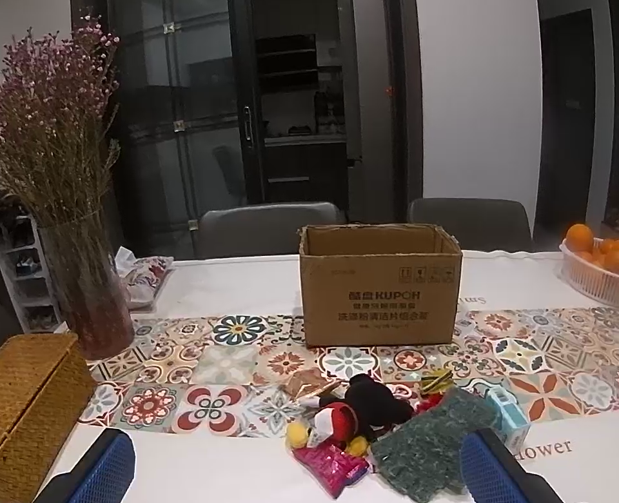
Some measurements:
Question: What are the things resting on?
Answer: A table with a patterned tablecloth

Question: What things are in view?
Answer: There is a cardboard box, a vase of dried flowers, a woven basket, a basket of oranges, a plush toy, a pink packet, a green cloth and two chairs.

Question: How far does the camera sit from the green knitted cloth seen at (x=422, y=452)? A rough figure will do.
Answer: 14 inches or so.

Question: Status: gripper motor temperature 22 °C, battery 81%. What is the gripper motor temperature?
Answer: The gripper motor temperature is 22 °C.

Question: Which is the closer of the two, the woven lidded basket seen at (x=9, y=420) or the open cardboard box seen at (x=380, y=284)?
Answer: Closer: the woven lidded basket

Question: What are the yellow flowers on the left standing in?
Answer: The flowers are pinkish purple, not yellow, and they stand in a tall glass vase.

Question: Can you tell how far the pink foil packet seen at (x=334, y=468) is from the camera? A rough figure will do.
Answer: 14 inches, roughly.

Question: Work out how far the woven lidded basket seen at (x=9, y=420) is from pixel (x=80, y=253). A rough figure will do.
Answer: Roughly 11 inches.

